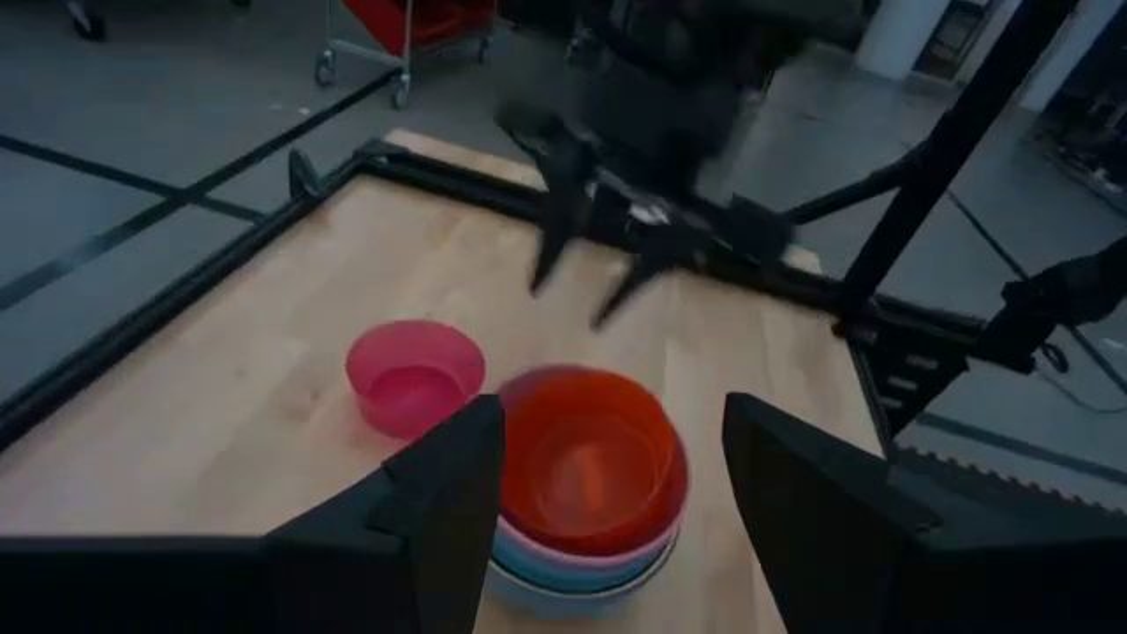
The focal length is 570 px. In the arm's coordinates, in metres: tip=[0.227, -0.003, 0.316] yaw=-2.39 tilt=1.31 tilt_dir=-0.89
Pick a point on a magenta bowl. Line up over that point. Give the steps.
Magenta bowl: at (411, 374)
Spot straight below the gripper: below the picture
Error right in the picture: about -0.085 m
Error up in the picture: about 0.325 m
Picture right, in the arm's axes = (cos(yaw), sin(yaw)) = (cos(-2.39), sin(-2.39)) = (-0.731, -0.683)
Picture up, in the arm's axes = (-sin(yaw), cos(yaw)) = (0.683, -0.731)
Move = error right * picture right + error up * picture up = -0.085 * (-0.731, -0.683) + 0.325 * (0.683, -0.731) = (0.284, -0.180) m
Target = tip + move = (0.227, -0.003) + (0.284, -0.180) = (0.511, -0.183) m
Length of the move = sqrt(0.284^2 + (-0.180)^2) = 0.336 m
Already lined up (within 0.02 m)? 0.336 >= 0.02, so no
